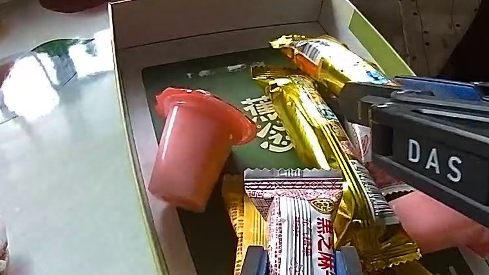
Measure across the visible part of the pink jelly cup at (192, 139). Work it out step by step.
Physical span: about 4.8 cm
Edges: (160, 200), (216, 97)
Span in pixels = sqrt((216 - 160)^2 + (200 - 97)^2) = 117 px
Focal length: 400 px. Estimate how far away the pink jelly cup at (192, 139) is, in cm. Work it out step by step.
Depth = focal length * physical span / span in pixels = 400 * 4.8 / 117 = 16.4 cm
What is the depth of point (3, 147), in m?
0.174
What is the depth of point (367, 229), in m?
0.146
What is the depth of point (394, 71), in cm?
21.7
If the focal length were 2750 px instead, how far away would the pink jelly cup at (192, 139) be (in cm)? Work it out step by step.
Depth = focal length * physical span / span in pixels = 2750 * 4.8 / 117 = 112.8 cm
